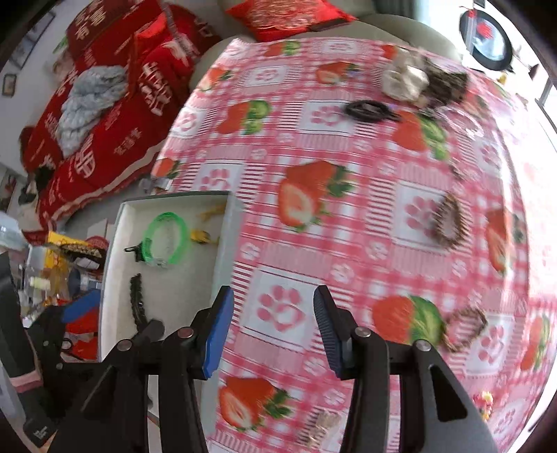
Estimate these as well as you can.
So how far away from us is the tablecloth at x=348, y=227 in this picture? Measure in centimeters. Reply in plain English.
The tablecloth at x=348, y=227 has a depth from the camera of 20.4 cm.

Kindly provide the distance between the black oval clip at x=369, y=112 and the tablecloth at x=348, y=227. Measure in centimeters. Reply in plain English.
Measured point to point, the black oval clip at x=369, y=112 and the tablecloth at x=348, y=227 are 16.2 cm apart.

Find the distance between the surface at x=314, y=230 and the camera. Measure in centimeters. Reply in plain English.
The distance between the camera and the surface at x=314, y=230 comes out to 21.3 cm.

distance from camera to the black oval clip at x=369, y=112? Measure in centimeters. Reply in plain English.
Along the camera's viewing axis, the black oval clip at x=369, y=112 is 22.3 cm out.

